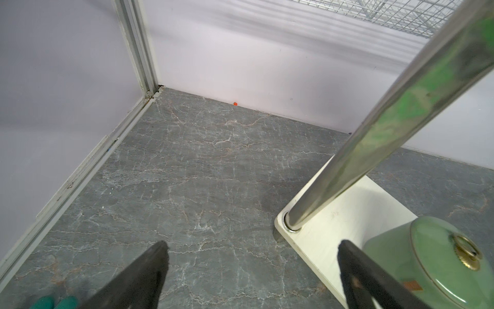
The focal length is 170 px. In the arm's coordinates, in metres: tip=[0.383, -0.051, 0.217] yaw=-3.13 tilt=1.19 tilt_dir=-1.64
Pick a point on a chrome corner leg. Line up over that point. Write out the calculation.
Chrome corner leg: pixel (374, 134)
Going straight down, the gripper lands at: (223, 288)
Error right in the image ≈ 0.080 m
Error up in the image ≈ 0.061 m
Image right, in the arm's axes = (cos(yaw), sin(yaw)) = (cos(-3.13), sin(-3.13)) = (-1.000, -0.012)
Image up, in the arm's axes = (-sin(yaw), cos(yaw)) = (0.012, -1.000)
Move = error right * image right + error up * image up = 0.080 * (-1.000, -0.012) + 0.061 * (0.012, -1.000) = (-0.079, -0.062) m
Goal = tip + move = (0.383, -0.051) + (-0.079, -0.062) = (0.304, -0.113) m
Length of the move = sqrt((-0.079)^2 + (-0.062)^2) = 0.100 m
Lined up before moving (within 0.02 m)? 0.100 >= 0.02, so no
